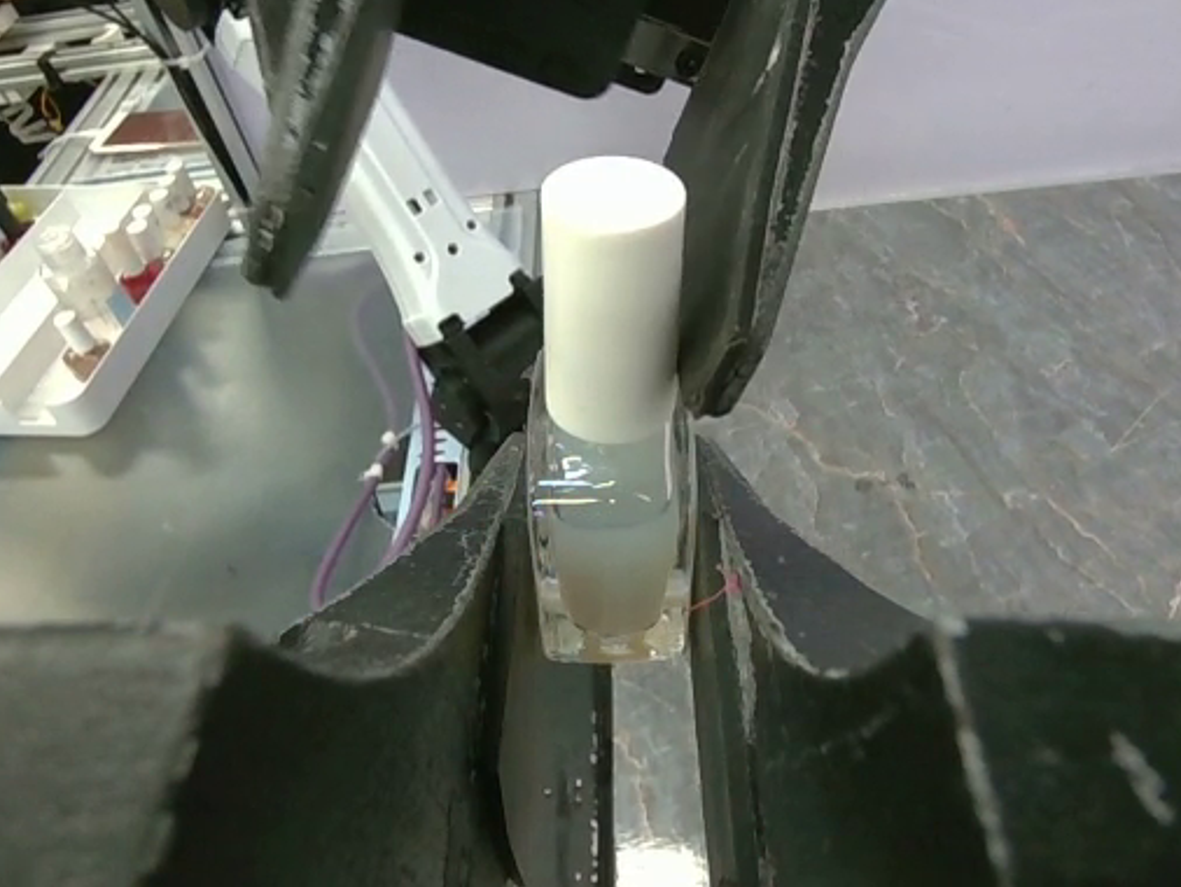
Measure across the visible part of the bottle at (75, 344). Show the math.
Physical size ~ 4.0 cm
Endpoints: (53, 324), (96, 363)
Apparent size = sqrt((96 - 53)**2 + (363 - 324)**2) = 58 px
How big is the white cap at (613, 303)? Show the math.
Physical size ~ 3.3 cm
Endpoints: (613, 157), (613, 442)
Apparent size = 442 - 157 = 285 px
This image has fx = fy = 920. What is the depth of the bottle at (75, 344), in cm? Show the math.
Distance from the camera = focal length * physical size / apparent size = 920 * 4.0 / 58 = 63.4 cm
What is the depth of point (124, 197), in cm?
79.0
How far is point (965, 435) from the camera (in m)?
0.584
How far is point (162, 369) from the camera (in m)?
0.711
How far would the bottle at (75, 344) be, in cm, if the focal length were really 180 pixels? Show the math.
Distance from the camera = focal length * physical size / apparent size = 180 * 4.0 / 58 = 12.4 cm
